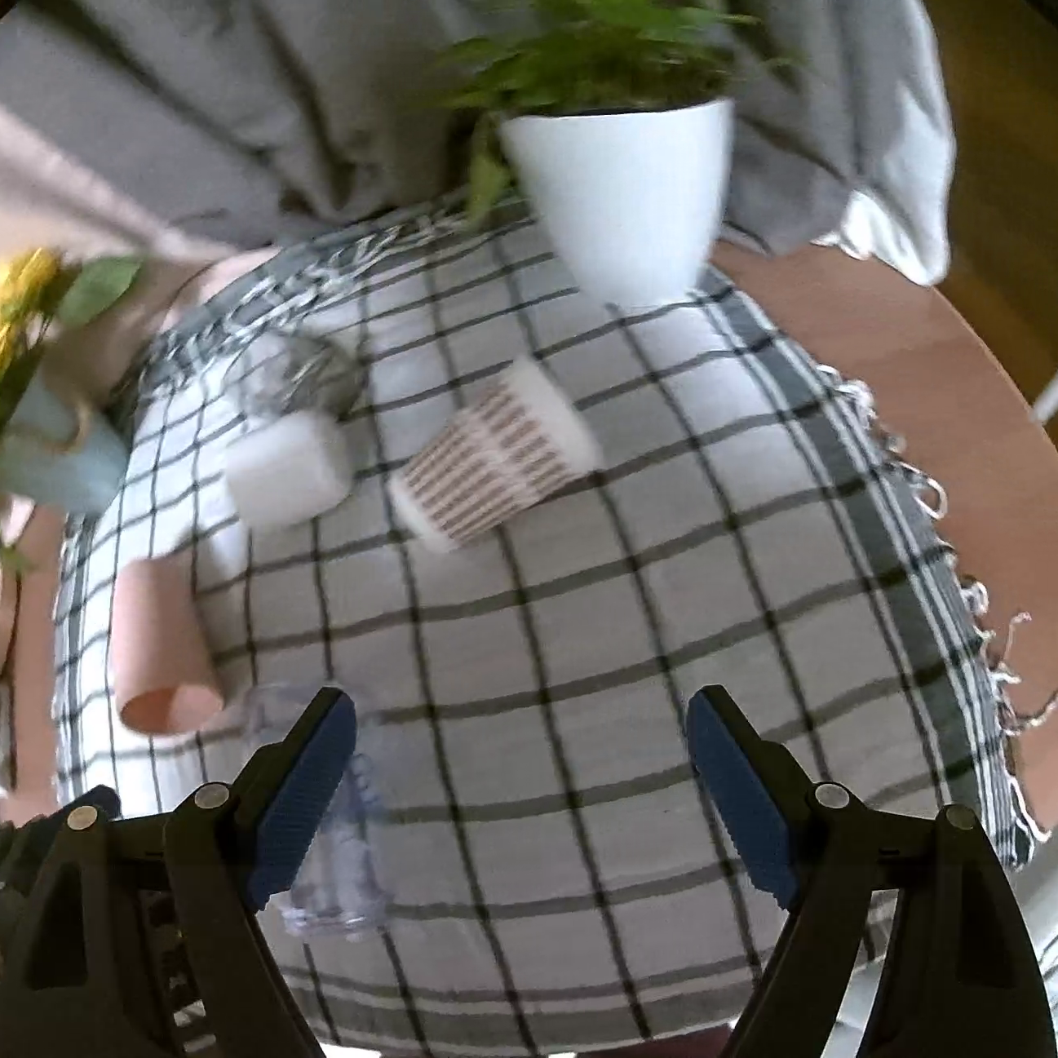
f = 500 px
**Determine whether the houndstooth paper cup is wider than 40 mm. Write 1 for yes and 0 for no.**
1

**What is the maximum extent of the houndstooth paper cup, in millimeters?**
99

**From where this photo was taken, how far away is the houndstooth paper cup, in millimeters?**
233

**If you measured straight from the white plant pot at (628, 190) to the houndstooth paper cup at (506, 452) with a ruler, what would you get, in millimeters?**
173

